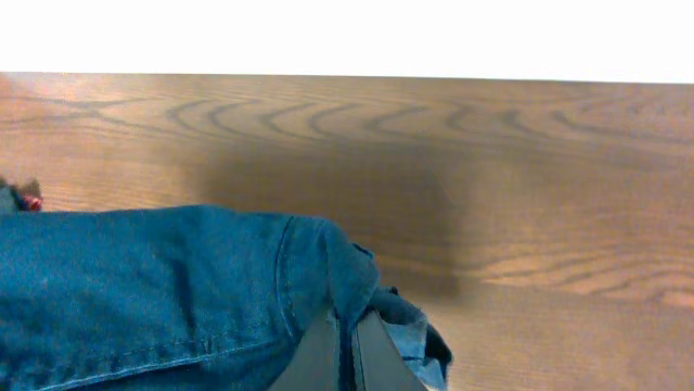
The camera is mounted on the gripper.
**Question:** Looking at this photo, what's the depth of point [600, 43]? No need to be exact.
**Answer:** about 50 centimeters

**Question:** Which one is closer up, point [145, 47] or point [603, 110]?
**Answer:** point [603, 110]

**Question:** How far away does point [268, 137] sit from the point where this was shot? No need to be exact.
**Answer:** about 64 centimeters

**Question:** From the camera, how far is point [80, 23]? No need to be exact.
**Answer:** about 64 centimeters

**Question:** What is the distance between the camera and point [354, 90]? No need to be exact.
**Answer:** about 64 centimeters

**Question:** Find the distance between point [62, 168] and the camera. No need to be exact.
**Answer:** about 69 centimeters

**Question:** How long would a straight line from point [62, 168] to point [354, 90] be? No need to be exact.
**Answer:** about 60 centimeters

